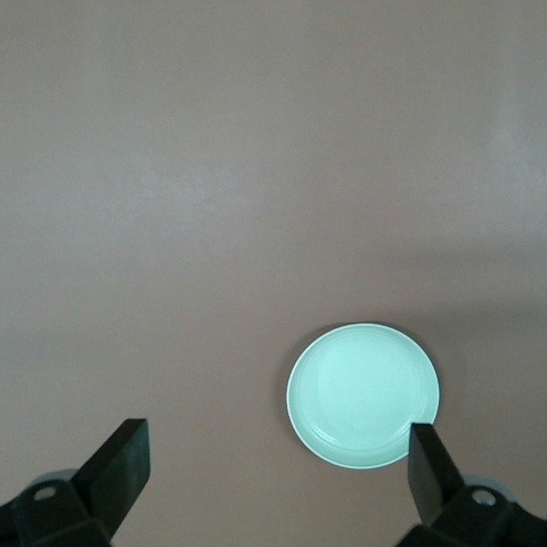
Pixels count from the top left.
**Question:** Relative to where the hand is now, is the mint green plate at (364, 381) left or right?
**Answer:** Right for the mint green plate at (364, 381).

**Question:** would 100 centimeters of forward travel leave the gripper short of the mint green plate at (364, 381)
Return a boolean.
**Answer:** False

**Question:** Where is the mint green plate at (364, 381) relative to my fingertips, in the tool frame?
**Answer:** It's 8.5 centimeters to the right, 11.4 centimeters down and 42.3 centimeters forward.

